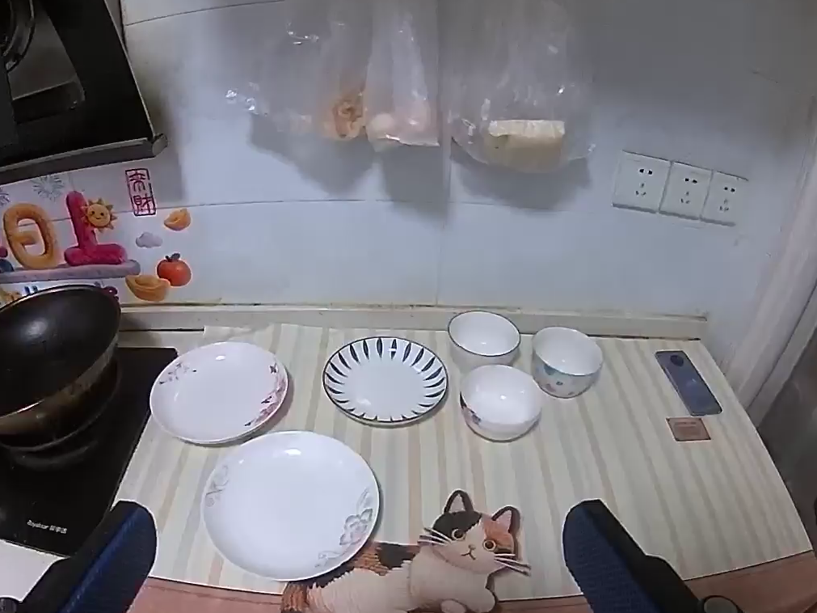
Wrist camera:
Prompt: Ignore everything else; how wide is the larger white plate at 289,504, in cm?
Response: 20.3 centimeters

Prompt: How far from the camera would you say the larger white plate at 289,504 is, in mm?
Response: 554 millimeters

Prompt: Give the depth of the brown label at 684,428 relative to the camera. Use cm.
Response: 62.6 centimeters

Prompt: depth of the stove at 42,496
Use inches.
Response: 21.0 inches

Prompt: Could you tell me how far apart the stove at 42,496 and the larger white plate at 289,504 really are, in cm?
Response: 33.4 centimeters

